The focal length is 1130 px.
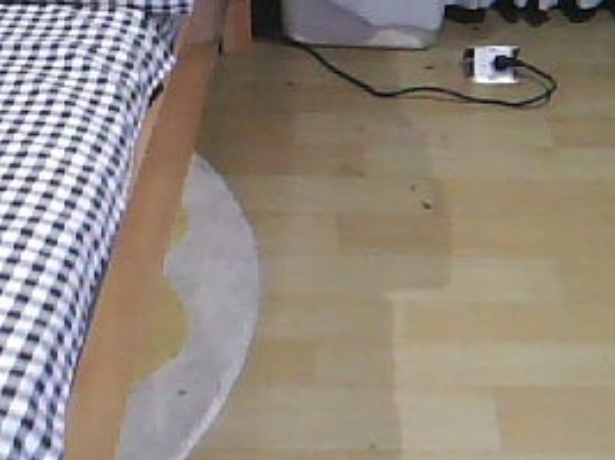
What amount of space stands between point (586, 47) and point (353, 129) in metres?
0.69

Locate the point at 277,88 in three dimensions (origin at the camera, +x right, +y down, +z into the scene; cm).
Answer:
(-6.0, -29.1, 237.0)

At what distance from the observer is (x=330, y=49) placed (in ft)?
8.33

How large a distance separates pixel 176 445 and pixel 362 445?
0.24 meters

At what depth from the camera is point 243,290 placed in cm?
173.3

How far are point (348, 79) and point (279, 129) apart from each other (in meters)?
0.28

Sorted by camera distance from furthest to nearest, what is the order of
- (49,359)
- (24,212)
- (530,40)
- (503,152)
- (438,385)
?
1. (530,40)
2. (503,152)
3. (438,385)
4. (24,212)
5. (49,359)

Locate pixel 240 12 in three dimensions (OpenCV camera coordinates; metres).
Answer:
(-0.139, -0.461, 2.455)

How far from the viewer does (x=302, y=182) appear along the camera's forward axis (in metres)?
2.04

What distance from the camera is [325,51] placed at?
99.41 inches

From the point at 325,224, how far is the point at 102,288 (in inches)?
34.82

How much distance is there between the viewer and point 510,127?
2226 millimetres

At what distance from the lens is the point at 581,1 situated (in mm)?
2632

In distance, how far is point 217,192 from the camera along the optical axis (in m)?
1.98

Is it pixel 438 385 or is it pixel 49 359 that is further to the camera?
pixel 438 385

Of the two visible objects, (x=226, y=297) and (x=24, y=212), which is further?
(x=226, y=297)

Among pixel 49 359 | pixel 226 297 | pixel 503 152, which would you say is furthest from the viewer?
pixel 503 152

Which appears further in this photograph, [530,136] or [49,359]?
[530,136]

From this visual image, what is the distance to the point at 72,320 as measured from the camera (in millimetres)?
938

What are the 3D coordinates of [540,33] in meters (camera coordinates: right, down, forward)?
(0.540, -0.457, 2.633)

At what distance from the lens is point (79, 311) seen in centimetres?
95.5

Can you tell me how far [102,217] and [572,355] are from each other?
0.82m

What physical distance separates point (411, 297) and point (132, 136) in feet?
2.12
